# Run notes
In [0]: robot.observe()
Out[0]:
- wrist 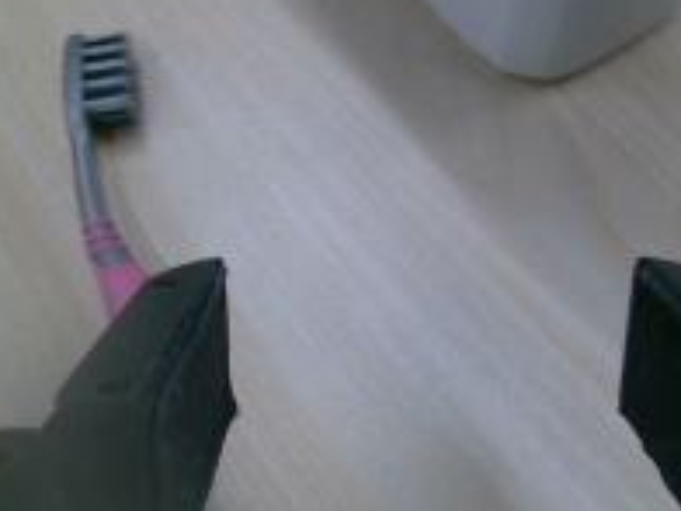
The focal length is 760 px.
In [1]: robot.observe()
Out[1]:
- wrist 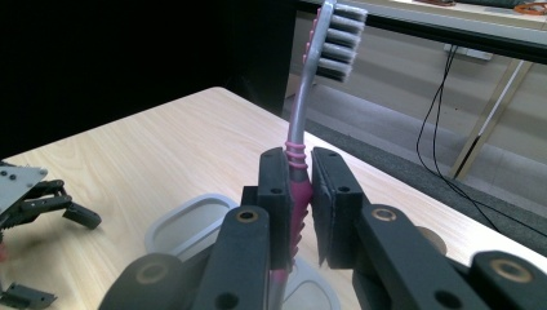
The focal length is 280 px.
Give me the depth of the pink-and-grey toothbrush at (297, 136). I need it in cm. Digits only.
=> 9.5
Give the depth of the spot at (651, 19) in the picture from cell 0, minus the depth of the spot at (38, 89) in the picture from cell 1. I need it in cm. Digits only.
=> -62.1
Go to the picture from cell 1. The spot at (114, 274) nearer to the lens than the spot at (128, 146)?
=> yep
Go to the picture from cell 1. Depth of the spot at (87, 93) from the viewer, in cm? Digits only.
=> 90.4
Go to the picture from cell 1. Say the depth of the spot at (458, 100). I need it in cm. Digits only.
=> 123.6
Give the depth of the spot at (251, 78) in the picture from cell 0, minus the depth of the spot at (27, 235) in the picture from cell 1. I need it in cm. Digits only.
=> -14.8
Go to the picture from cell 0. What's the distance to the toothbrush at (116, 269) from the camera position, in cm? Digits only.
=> 17.2
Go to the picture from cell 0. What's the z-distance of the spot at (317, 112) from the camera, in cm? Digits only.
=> 19.7
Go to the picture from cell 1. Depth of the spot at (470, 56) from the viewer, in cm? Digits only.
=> 112.2
